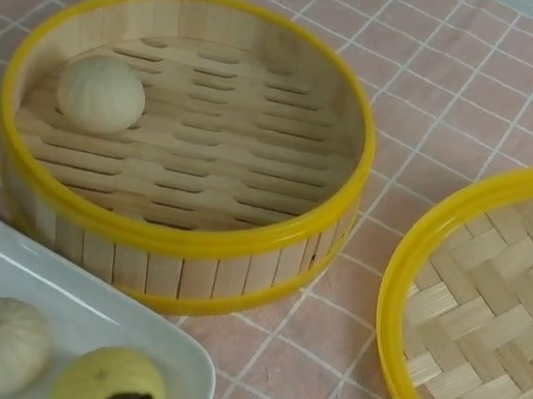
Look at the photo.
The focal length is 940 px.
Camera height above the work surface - 44.5 cm.
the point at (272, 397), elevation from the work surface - 0.0 cm.
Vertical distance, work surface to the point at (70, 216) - 5.2 cm.
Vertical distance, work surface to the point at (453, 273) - 1.5 cm.
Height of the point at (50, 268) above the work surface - 1.9 cm.
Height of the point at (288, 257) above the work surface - 3.9 cm.
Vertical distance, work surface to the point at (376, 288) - 0.0 cm.
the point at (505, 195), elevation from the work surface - 4.1 cm.
